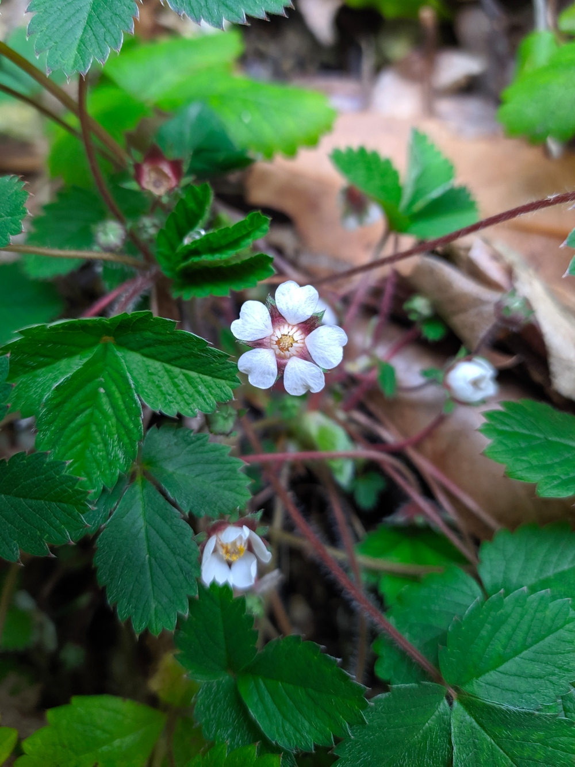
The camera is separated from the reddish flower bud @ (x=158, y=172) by 3.9 inches.
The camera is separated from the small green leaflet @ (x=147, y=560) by 3.2 inches.
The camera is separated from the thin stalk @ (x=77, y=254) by 3.6 inches.
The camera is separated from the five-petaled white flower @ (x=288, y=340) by 3.3 inches.
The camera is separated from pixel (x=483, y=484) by 4.3 inches.
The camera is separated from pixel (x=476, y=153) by 5.4 inches.
